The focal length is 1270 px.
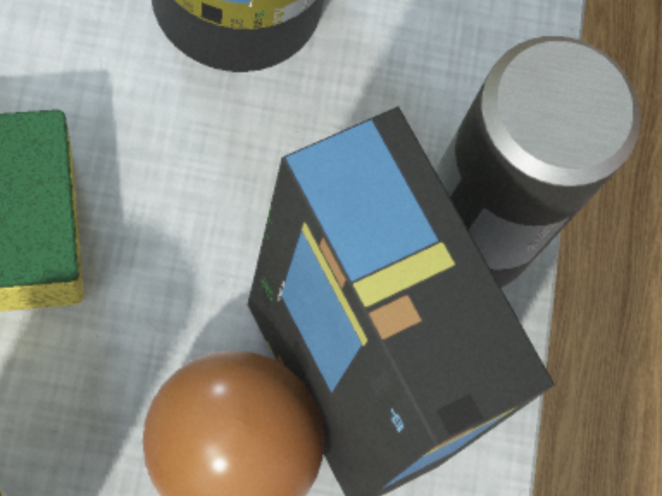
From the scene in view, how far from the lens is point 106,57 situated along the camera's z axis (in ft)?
1.785

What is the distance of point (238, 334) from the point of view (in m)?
0.514

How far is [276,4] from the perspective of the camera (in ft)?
1.633

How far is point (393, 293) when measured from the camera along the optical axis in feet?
1.170

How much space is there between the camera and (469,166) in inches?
17.23

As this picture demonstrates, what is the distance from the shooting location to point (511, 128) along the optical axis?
0.408 metres

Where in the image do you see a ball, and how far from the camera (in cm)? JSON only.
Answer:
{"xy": [233, 441], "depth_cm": 43.4}

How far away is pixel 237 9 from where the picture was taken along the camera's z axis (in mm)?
497

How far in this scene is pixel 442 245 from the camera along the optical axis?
36.3 centimetres
